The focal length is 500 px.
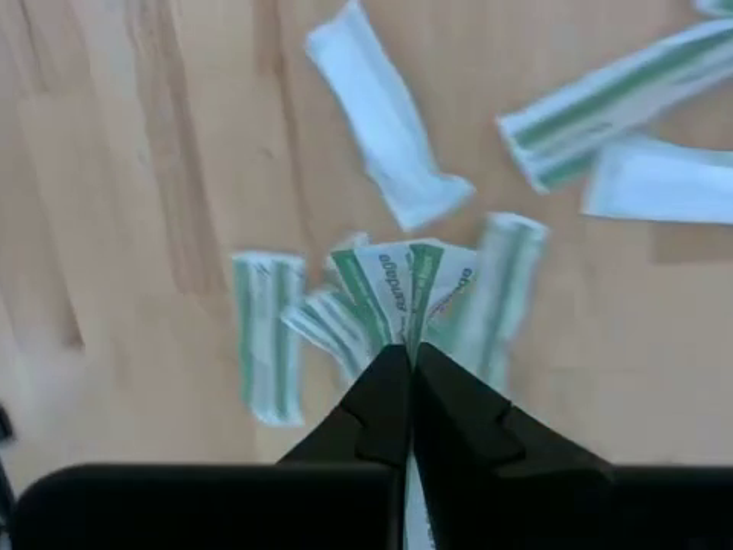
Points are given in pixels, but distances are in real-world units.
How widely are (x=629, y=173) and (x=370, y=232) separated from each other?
0.104 meters

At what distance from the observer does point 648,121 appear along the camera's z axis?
0.600 feet

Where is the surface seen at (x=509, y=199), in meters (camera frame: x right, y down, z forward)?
(0.057, -0.030, 0.201)

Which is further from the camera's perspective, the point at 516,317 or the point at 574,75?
the point at 516,317

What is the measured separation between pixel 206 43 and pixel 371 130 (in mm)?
81

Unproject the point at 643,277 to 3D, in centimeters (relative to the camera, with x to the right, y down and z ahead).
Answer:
(11.0, 0.1, 19.9)

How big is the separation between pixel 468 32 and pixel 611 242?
0.098 meters

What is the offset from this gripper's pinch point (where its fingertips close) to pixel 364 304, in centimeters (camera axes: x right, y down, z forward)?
(-0.9, -0.6, 11.5)

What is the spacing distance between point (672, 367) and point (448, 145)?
13.1cm

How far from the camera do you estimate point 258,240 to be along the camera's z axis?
0.229 meters

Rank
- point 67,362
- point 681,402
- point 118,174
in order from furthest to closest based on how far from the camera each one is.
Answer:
point 67,362, point 118,174, point 681,402

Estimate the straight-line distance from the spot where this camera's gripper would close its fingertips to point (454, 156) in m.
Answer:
0.117

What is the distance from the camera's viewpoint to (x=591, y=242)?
199mm

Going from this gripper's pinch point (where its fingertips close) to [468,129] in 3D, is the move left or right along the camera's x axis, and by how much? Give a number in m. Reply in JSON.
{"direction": "right", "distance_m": 0.032}

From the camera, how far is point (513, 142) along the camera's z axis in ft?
0.632

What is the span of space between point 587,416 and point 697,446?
4.6 cm

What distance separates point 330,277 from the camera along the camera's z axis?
0.739 feet

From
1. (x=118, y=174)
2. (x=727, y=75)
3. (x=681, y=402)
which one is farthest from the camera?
(x=118, y=174)

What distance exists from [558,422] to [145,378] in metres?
0.213

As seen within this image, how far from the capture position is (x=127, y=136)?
228mm

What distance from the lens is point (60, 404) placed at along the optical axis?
0.287 meters

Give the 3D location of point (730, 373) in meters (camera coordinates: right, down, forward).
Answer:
(0.148, 0.040, 0.203)

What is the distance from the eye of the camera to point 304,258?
227 mm

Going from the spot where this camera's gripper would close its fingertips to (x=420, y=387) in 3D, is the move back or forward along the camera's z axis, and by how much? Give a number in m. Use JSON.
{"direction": "back", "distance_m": 0.024}

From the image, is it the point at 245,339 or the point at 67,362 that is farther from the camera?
the point at 67,362

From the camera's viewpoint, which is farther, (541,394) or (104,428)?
(104,428)

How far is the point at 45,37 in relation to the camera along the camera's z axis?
0.223 meters
